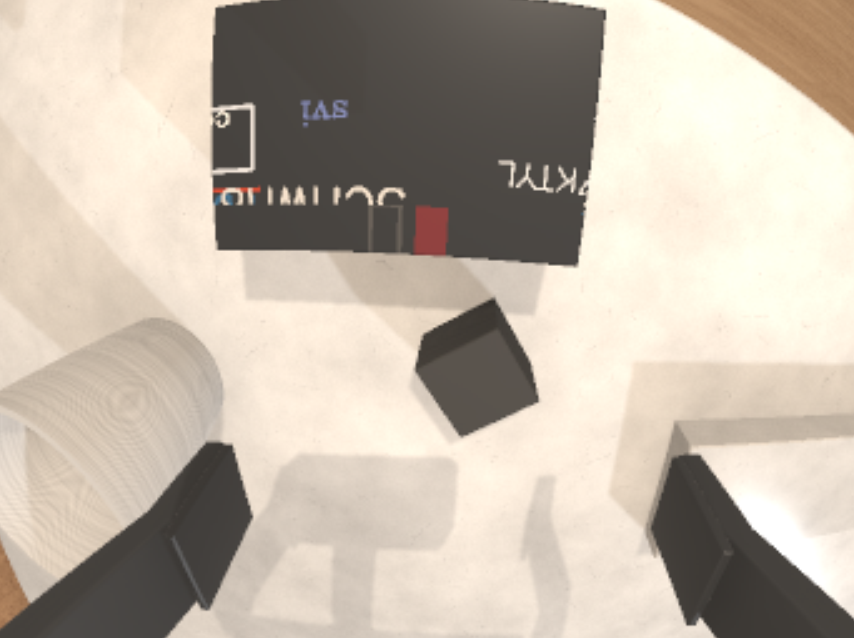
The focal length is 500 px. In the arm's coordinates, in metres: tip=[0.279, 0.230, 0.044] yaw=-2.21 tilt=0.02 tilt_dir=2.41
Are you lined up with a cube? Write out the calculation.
Cube: at (477, 369)
Going straight down, the gripper lands at: (458, 351)
Gap right in the picture ~ 0.007 m
Gap up in the picture ~ -0.006 m
Picture right, in the arm's axes = (cos(yaw), sin(yaw)) = (cos(-2.21), sin(-2.21)) = (-0.597, -0.803)
Picture up, in the arm's axes = (-sin(yaw), cos(yaw)) = (0.803, -0.597)
Move = gap right * picture right + gap up * picture up = 0.007 * (-0.597, -0.803) + (-0.006) * (0.803, -0.597) = (-0.009, -0.002) m
Goal = tip + move = (0.279, 0.230) + (-0.009, -0.002) = (0.270, 0.228) m
Length of the move = sqrt((-0.009)**2 + (-0.002)**2) = 0.009 m
Lined up (within 0.02 m)? 0.009 < 0.02, so yes
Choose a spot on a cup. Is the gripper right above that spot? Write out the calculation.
Cup: at (106, 426)
Going straight down, the gripper lands at: (458, 351)
Gap right in the picture ~ -0.109 m
Gap up in the picture ~ -0.005 m
Picture right, in the arm's axes = (cos(yaw), sin(yaw)) = (cos(-2.21), sin(-2.21)) = (-0.597, -0.803)
Picture up, in the arm's axes = (-sin(yaw), cos(yaw)) = (0.803, -0.597)
Move = gap right * picture right + gap up * picture up = -0.109 * (-0.597, -0.803) + (-0.005) * (0.803, -0.597) = (0.061, 0.091) m
Goal = tip + move = (0.279, 0.230) + (0.061, 0.091) = (0.340, 0.321) m
Length of the move = sqrt(0.061**2 + 0.091**2) = 0.110 m
Lined up (within 0.02 m)? 0.110 >= 0.02, so no
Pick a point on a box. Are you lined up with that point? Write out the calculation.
Box: at (404, 123)
Going straight down, the gripper lands at: (458, 351)
Gap right in the picture ~ -0.015 m
Gap up in the picture ~ 0.074 m
Picture right, in the arm's axes = (cos(yaw), sin(yaw)) = (cos(-2.21), sin(-2.21)) = (-0.597, -0.803)
Picture up, in the arm's axes = (-sin(yaw), cos(yaw)) = (0.803, -0.597)
Move = gap right * picture right + gap up * picture up = -0.015 * (-0.597, -0.803) + 0.074 * (0.803, -0.597) = (0.068, -0.032) m
Goal = tip + move = (0.279, 0.230) + (0.068, -0.032) = (0.347, 0.198) m
Length of the move = sqrt(0.068**2 + (-0.032)**2) = 0.075 m
Lined up (within 0.02 m)? 0.075 >= 0.02, so no
